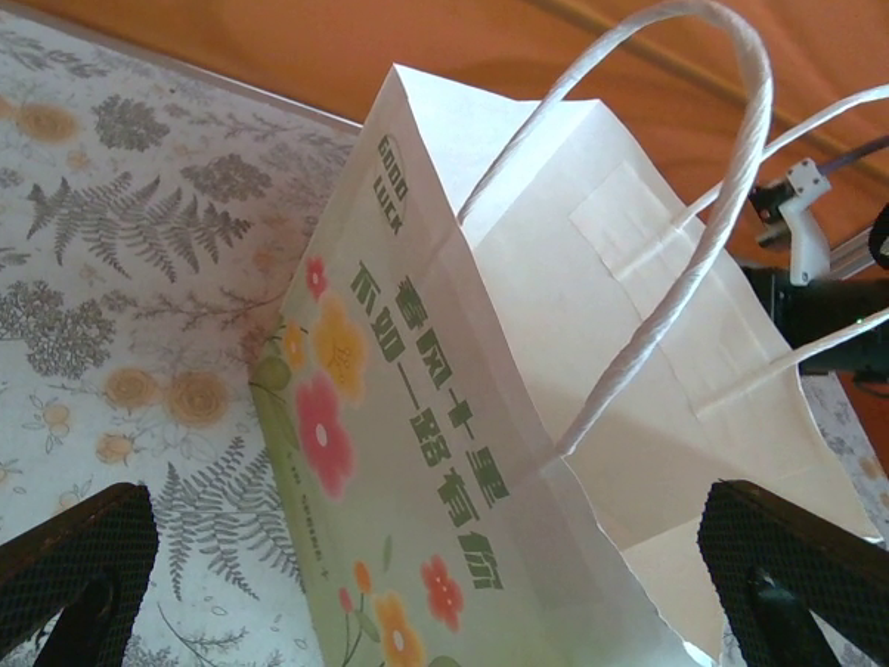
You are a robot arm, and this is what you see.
<question>How far from the camera would you say the bag at x=427, y=390 is in cm? Just the number.</question>
<answer>20.6</answer>
